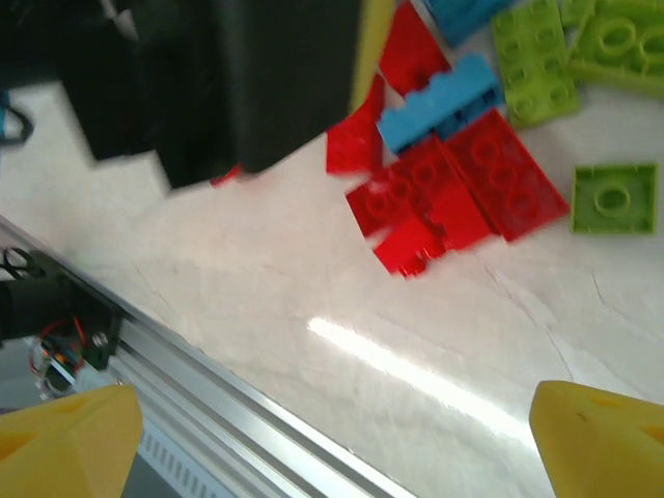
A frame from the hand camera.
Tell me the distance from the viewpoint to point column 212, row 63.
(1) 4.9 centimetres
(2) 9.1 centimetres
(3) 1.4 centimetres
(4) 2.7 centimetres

2

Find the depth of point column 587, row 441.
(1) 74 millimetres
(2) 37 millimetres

1

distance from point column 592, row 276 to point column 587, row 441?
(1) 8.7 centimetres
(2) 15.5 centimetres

2

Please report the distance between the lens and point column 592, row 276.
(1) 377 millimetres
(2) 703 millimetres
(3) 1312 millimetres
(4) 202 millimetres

4

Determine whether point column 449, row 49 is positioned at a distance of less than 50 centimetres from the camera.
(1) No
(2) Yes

2

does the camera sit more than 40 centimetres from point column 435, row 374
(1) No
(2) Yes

1

